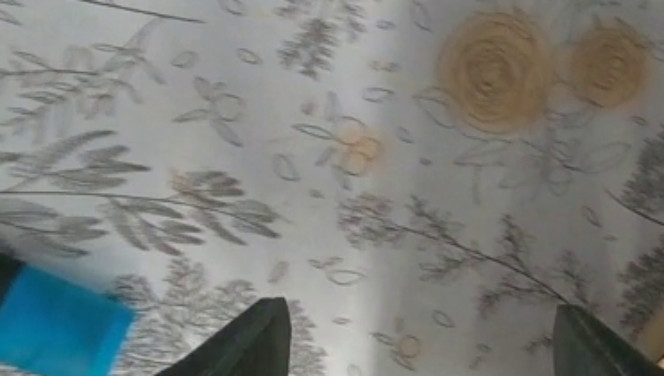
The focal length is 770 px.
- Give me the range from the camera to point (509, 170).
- 248 mm.
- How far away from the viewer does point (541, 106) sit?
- 248 mm.
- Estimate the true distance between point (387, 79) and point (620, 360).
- 147 mm.
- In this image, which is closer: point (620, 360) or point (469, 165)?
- Point (620, 360).
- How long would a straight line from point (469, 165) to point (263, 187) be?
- 66 mm.
